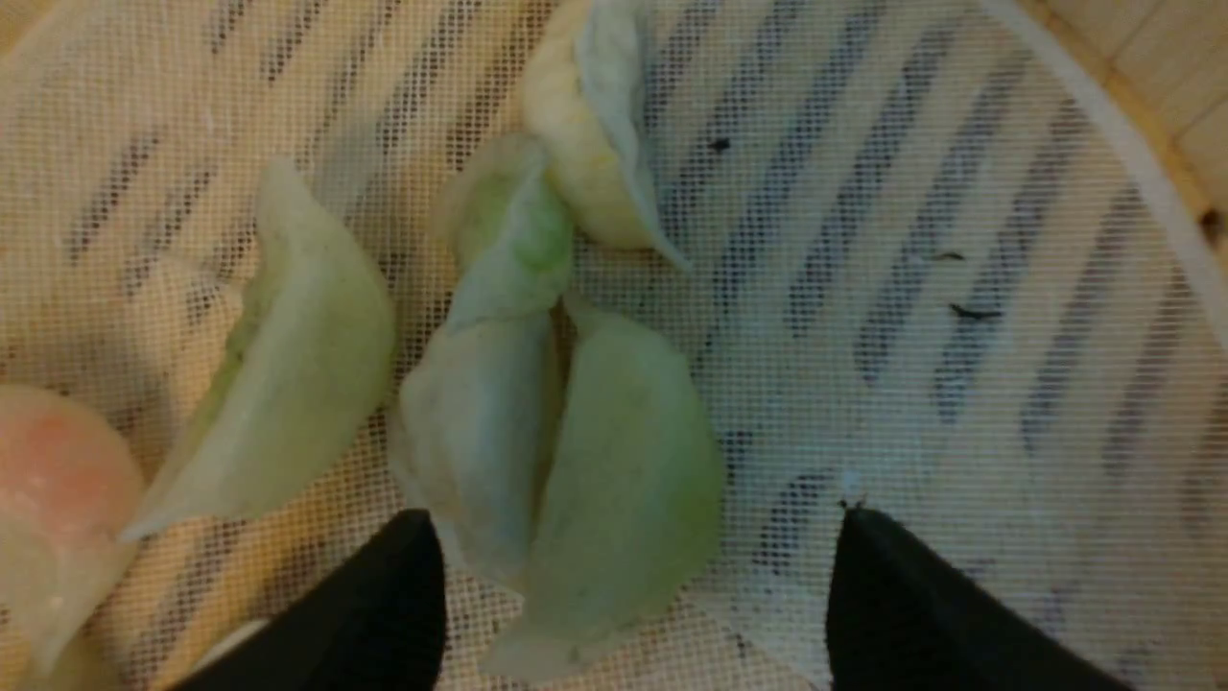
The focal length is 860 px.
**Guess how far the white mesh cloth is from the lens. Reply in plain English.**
Measured from the camera, the white mesh cloth is 15.7 cm away.

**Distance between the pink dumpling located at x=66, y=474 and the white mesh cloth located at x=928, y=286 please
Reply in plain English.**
The real-world distance between the pink dumpling located at x=66, y=474 and the white mesh cloth located at x=928, y=286 is approximately 14.7 cm.

